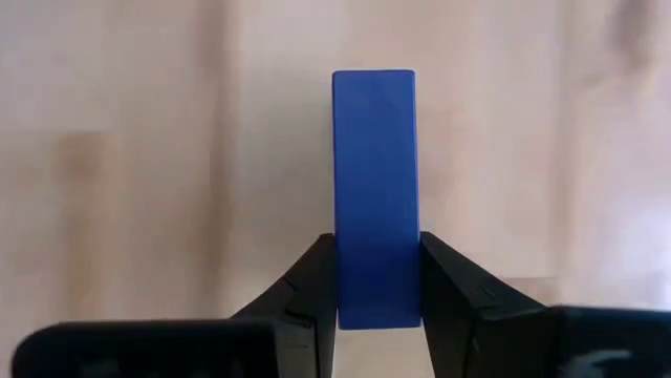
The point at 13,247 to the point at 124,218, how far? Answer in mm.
Around 38 mm.
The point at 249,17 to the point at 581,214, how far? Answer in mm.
Around 148 mm.
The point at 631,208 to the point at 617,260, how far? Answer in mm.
Around 22 mm.
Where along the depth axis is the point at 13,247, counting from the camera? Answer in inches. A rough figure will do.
Around 5 in.
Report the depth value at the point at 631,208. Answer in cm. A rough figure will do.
Around 14 cm.
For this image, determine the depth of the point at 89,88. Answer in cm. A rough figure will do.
Around 12 cm.
